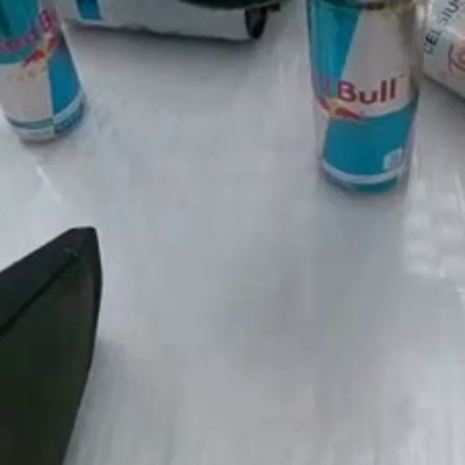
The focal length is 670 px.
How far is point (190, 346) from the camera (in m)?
0.318
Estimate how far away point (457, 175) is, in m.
0.364
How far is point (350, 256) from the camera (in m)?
0.340
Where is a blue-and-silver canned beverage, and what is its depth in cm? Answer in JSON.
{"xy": [369, 75], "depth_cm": 29.4}
